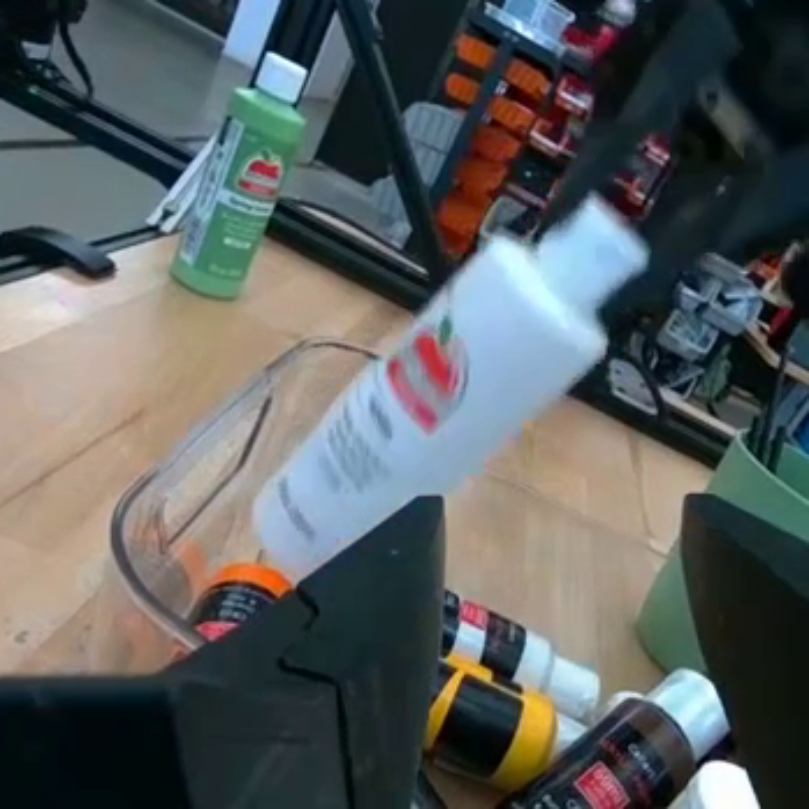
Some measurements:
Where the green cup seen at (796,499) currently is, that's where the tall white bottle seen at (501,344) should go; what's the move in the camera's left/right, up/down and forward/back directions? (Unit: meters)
Right 0.136 m, down 0.061 m, forward 0.129 m.

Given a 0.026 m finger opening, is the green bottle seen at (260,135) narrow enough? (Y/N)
N.

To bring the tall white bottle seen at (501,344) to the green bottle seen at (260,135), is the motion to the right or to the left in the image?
Left.

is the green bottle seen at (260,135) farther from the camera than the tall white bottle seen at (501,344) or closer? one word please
Farther.

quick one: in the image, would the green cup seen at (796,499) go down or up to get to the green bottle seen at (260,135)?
Up.

